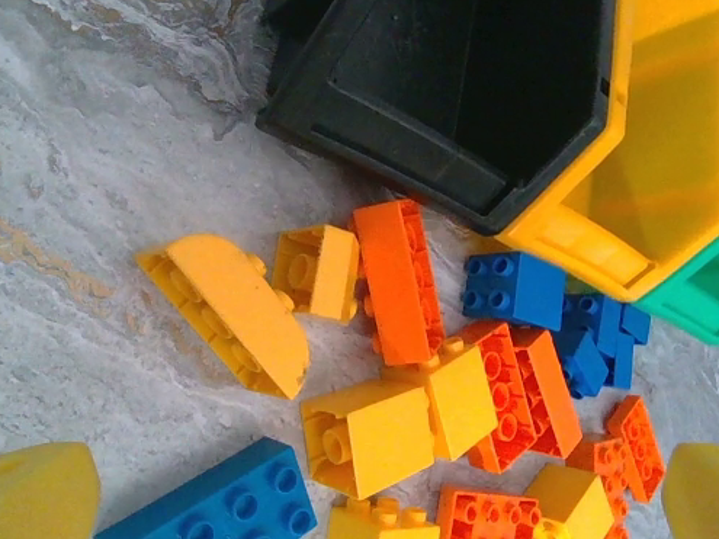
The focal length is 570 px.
**To slide the blue brick at (205,528) away from the yellow brick at (368,438), which way do I push it, left or right, from the camera's view?**
left

**With x increasing rightward, is the step dx from the blue brick at (205,528) to the image centre positive?**
yes

